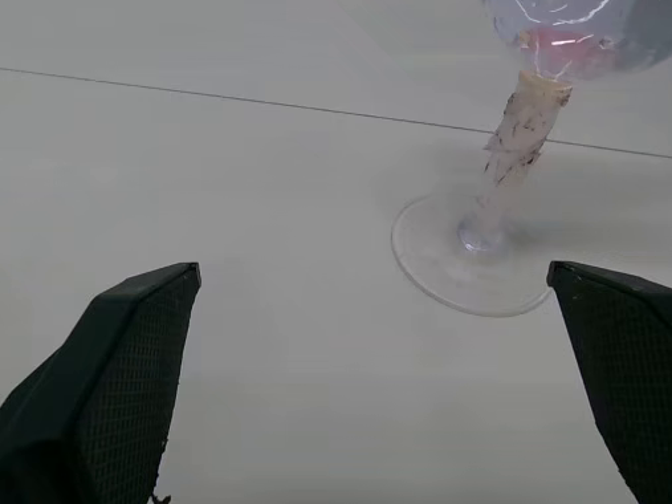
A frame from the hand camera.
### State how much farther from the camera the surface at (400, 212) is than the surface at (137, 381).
The surface at (400, 212) is 19.1 centimetres farther back.

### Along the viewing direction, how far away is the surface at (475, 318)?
Roughly 22.1 centimetres from the viewpoint.

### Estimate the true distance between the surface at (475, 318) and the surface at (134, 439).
My estimate is 17.4 centimetres.

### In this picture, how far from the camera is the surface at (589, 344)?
Maybe 9.1 centimetres.

